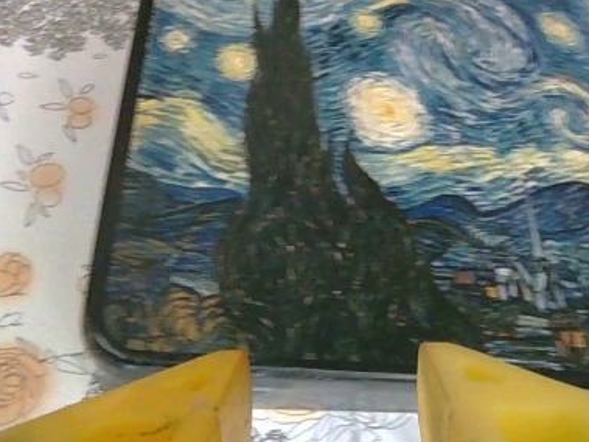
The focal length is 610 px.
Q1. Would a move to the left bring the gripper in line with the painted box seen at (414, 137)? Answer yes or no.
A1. no

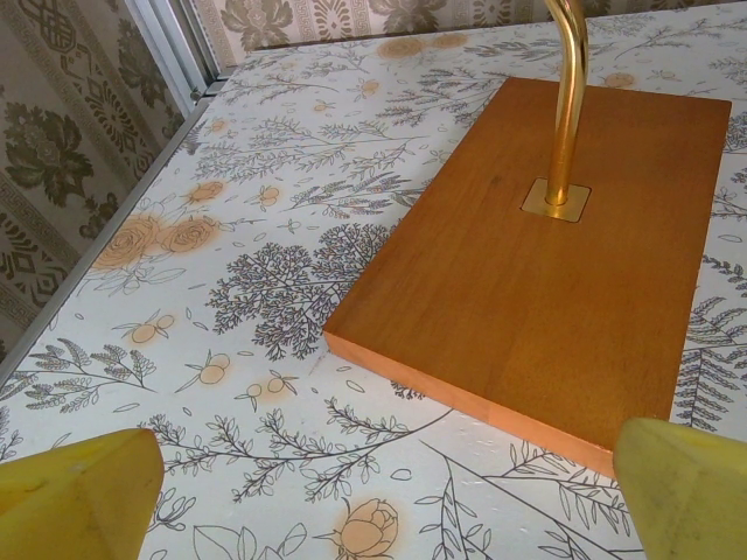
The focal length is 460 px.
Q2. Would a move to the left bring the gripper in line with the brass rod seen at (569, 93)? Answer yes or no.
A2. no

